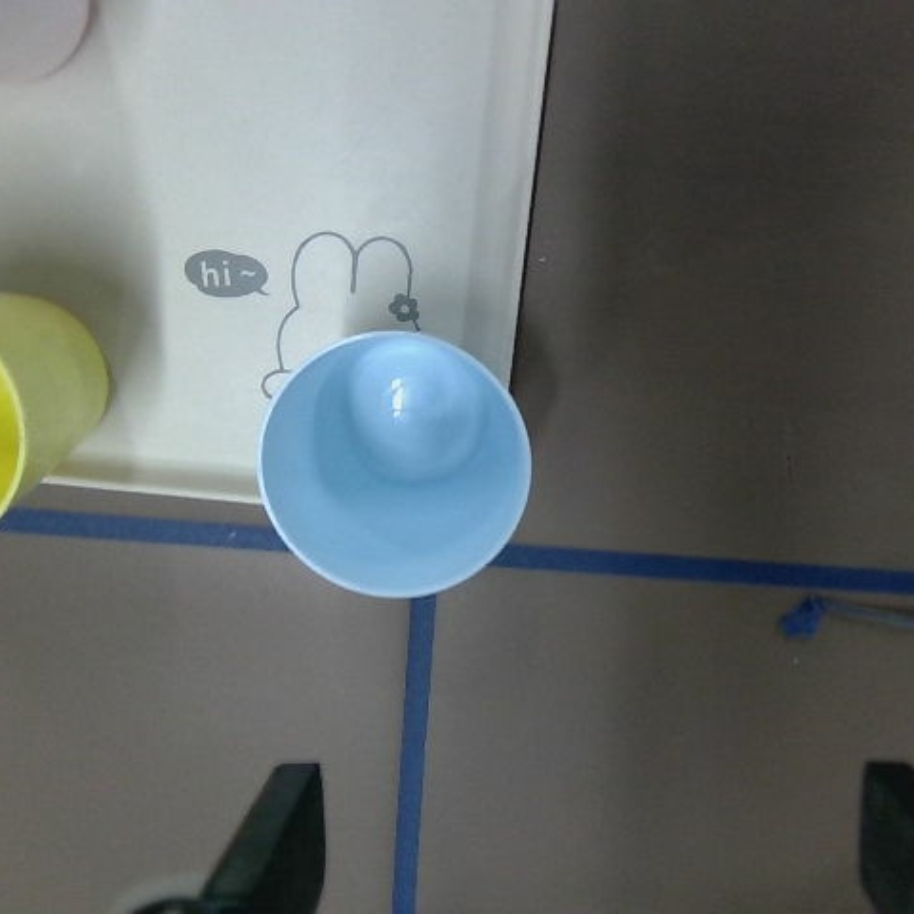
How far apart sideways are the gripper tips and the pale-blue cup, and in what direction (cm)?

For the pale-blue cup: 6.4 cm to the left.

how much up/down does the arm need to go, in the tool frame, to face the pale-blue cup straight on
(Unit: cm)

3.7 cm up in the tool frame.

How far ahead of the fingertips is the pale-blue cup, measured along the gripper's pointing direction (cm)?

17.1 cm more.

